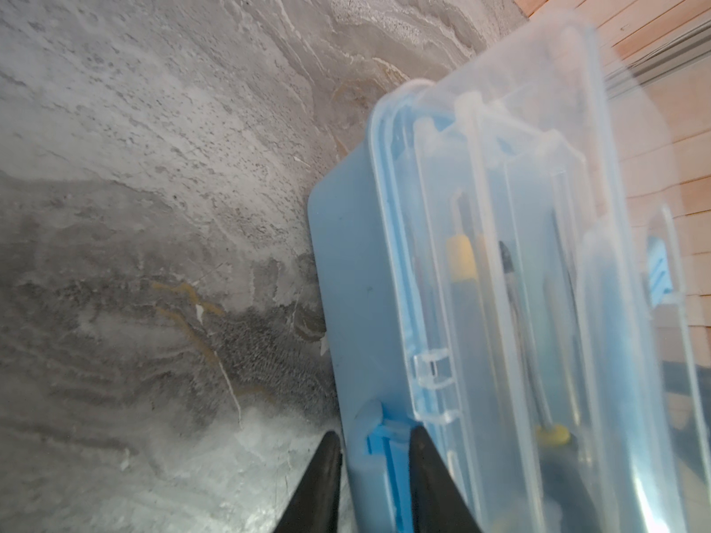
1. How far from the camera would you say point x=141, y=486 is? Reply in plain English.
As far as I can tell, point x=141, y=486 is 11.2 centimeters from the camera.
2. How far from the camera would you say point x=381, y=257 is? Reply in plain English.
As far as I can tell, point x=381, y=257 is 10.4 centimeters from the camera.
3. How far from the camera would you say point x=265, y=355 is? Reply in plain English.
As far as I can tell, point x=265, y=355 is 14.3 centimeters from the camera.
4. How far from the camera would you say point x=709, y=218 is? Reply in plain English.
As far as I can tell, point x=709, y=218 is 48.1 centimeters from the camera.
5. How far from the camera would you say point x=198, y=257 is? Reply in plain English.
As far as I can tell, point x=198, y=257 is 13.4 centimeters from the camera.
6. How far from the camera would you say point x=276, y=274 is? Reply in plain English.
As far as I can tell, point x=276, y=274 is 15.2 centimeters from the camera.
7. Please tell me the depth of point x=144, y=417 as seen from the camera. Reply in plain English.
Looking through the camera, point x=144, y=417 is about 11.6 centimeters away.
